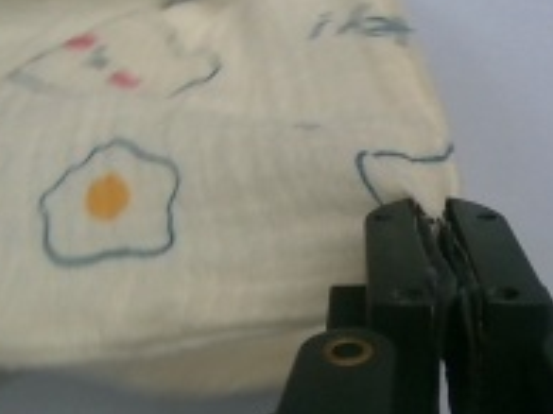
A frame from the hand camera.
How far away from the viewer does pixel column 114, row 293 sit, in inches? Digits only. 6
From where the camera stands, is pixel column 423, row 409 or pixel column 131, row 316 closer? pixel column 423, row 409
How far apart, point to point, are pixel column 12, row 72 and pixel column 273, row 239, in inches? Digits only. 4
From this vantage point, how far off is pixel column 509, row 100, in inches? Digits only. 9
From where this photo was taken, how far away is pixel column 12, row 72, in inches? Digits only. 8
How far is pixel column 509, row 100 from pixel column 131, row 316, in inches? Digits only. 6
